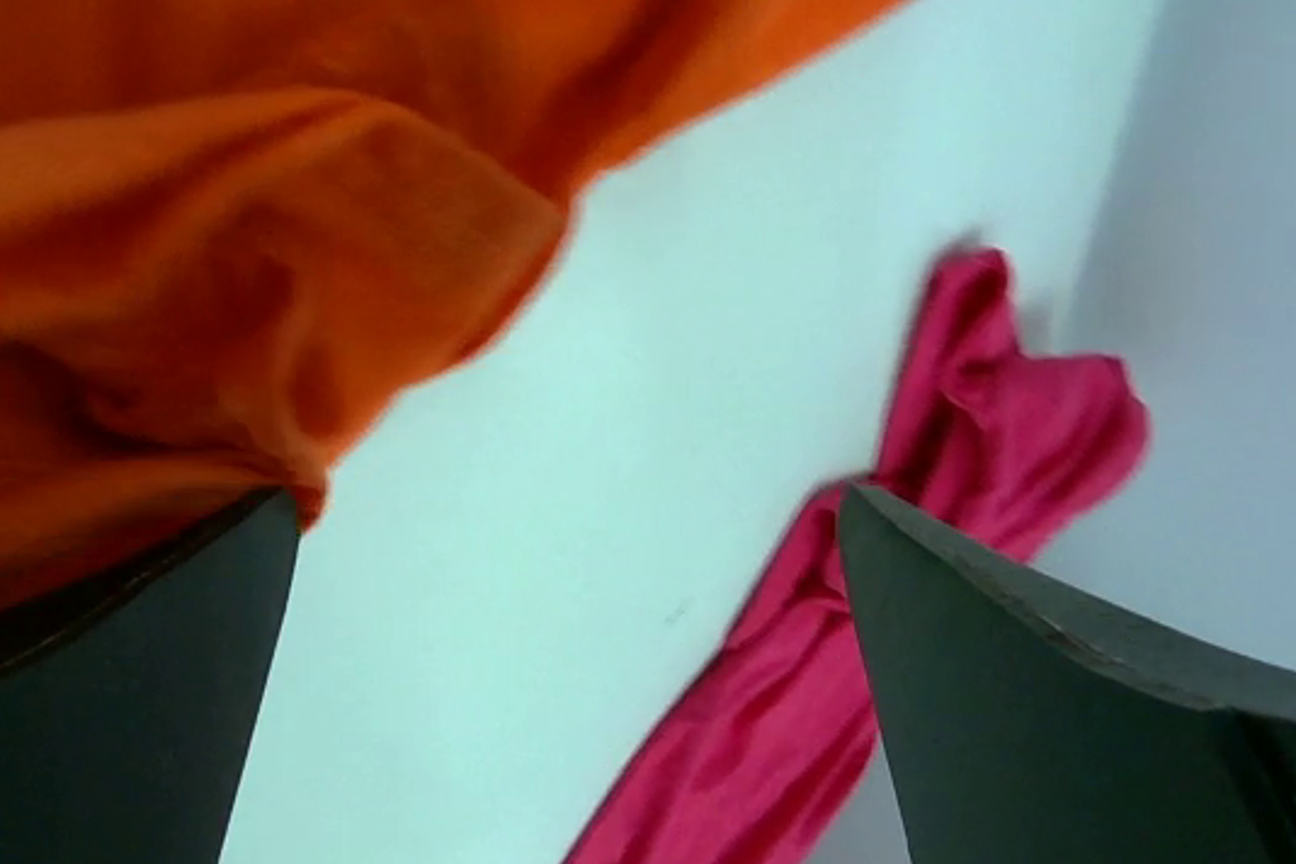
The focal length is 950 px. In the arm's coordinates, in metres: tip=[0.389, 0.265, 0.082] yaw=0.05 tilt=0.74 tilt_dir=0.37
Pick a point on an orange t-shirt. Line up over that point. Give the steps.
Orange t-shirt: at (205, 110)
Where the gripper would land: (341, 327)
Error right in the image ≈ -0.026 m
Error up in the image ≈ 0.060 m
Image right, in the arm's axes = (cos(yaw), sin(yaw)) = (cos(0.05), sin(0.05)) = (0.999, 0.050)
Image up, in the arm's axes = (-sin(yaw), cos(yaw)) = (-0.050, 0.999)
Move = error right * image right + error up * image up = -0.026 * (0.999, 0.050) + 0.060 * (-0.050, 0.999) = (-0.029, 0.059) m
Target = tip + move = (0.389, 0.265) + (-0.029, 0.059) = (0.360, 0.324) m
Length of the move = sqrt((-0.029)^2 + 0.059^2) = 0.066 m
Already lined up (within 0.02 m)? 0.066 >= 0.02, so no
